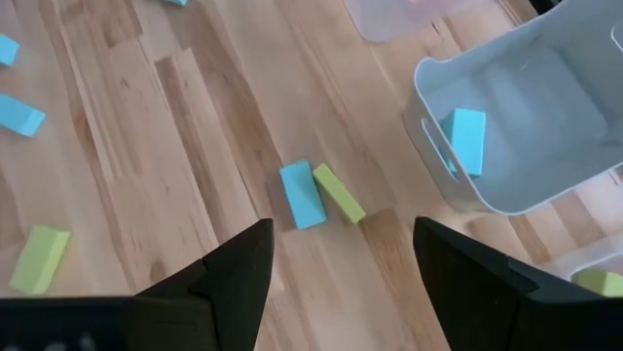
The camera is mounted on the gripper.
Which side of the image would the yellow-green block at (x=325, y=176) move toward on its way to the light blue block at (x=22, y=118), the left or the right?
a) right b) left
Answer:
b
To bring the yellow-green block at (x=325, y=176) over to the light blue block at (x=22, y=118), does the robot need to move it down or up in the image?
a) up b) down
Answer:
a
